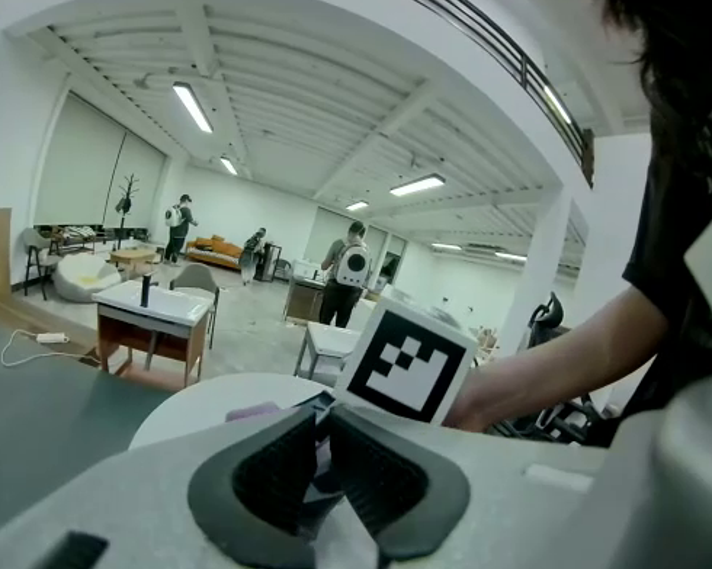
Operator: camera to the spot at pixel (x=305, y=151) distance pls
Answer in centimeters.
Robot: ~348.3 cm
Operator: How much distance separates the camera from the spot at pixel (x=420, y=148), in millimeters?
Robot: ~2551 mm
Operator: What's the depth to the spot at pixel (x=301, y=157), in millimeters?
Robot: ~3725 mm
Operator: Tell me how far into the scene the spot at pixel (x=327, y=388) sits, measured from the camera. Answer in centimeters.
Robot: ~52.5 cm
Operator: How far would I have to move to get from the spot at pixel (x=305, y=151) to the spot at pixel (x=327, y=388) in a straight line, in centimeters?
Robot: ~401.5 cm
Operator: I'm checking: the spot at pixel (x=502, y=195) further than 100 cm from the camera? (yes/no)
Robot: yes
